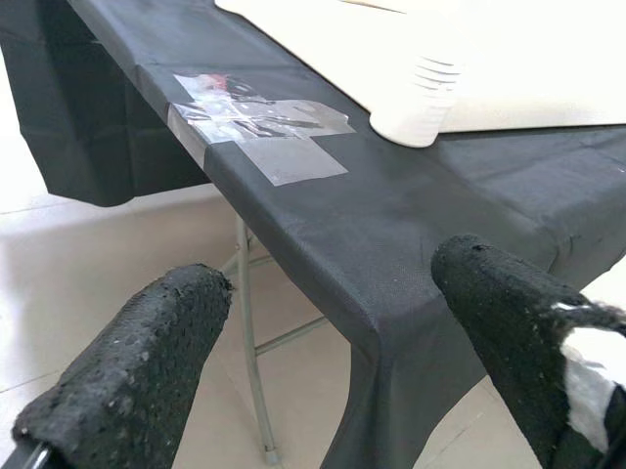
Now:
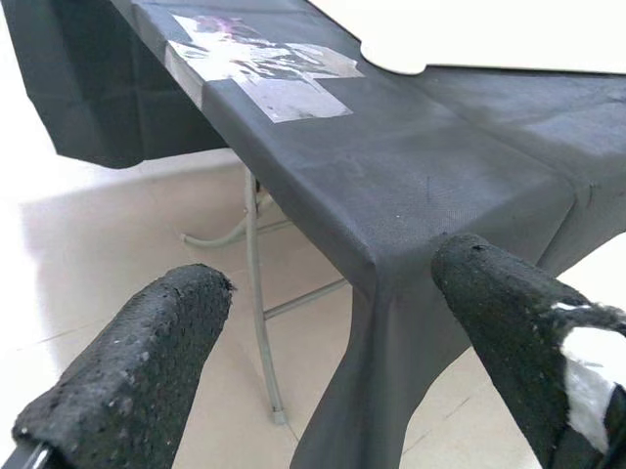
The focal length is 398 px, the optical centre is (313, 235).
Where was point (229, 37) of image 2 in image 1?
[228, 96]
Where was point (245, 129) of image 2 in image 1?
[247, 192]
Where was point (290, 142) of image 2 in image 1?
[290, 205]
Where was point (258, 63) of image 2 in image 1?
[256, 123]
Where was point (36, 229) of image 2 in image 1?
[22, 266]
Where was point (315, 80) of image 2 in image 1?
[311, 138]
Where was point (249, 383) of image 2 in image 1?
[240, 421]
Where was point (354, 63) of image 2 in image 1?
[346, 118]
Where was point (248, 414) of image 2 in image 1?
[240, 455]
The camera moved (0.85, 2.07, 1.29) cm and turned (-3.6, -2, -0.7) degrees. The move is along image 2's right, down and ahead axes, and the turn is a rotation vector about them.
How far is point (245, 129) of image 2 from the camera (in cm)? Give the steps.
Match in image 1: (247, 192)
Lens distortion: small
With the camera's turn undone = (247, 192) rotated by (3.6, 2, 0.7) degrees = (261, 166)
Parallax in y = 166 - 129 = 37 px
Pixels from centre = 166 - 235 = -69 px
Depth = (focal length · move down - pixels from centre · move ahead) / parallax = (398 · 2.07 - (-69) · 1.29) / 37 = (823.86 - (-89.01)) / 37 = 912.87 / 37 = 24.7 cm
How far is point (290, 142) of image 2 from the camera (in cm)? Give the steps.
Match in image 1: (290, 205)
Lens distortion: small
With the camera's turn undone = (290, 205) rotated by (3.6, 2, 0.7) degrees = (304, 180)
Parallax in y = 180 - 142 = 38 px
Pixels from centre = 180 - 235 = -55 px
Depth = (focal length · move down - pixels from centre · move ahead) / parallax = (398 · 2.07 - (-55) · 1.29) / 38 = (823.86 - (-70.95)) / 38 = 894.81 / 38 = 23.5 cm
